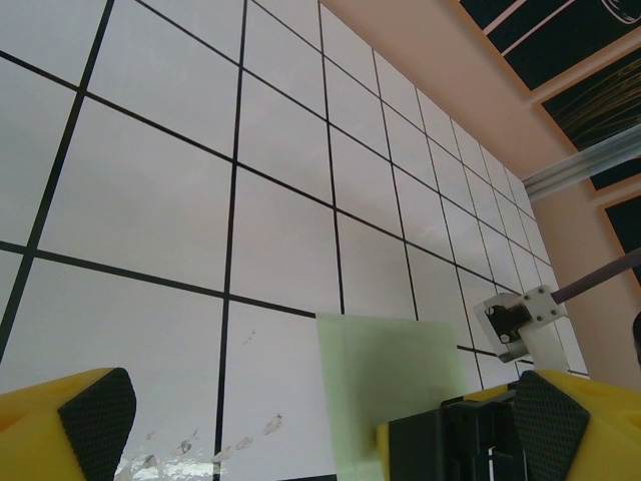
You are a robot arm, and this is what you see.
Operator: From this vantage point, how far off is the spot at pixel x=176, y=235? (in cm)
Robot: The camera is 23 cm from the spot at pixel x=176, y=235.
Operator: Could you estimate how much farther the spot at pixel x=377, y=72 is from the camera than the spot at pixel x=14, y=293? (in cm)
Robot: My estimate is 35 cm.
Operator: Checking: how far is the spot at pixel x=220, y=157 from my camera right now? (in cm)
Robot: 27 cm from the camera.
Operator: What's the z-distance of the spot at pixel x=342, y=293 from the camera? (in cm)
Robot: That's 31 cm.
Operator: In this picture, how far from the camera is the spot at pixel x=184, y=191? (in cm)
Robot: It's about 24 cm away.
